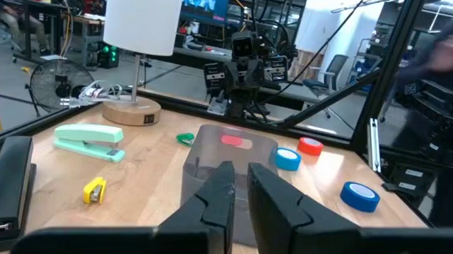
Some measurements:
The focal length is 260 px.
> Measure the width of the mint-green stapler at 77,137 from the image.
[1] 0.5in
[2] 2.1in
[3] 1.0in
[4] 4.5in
2
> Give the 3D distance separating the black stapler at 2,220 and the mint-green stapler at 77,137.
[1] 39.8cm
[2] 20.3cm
2
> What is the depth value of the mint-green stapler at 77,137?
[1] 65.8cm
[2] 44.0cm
2
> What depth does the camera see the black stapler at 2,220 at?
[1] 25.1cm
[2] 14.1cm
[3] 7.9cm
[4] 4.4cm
1
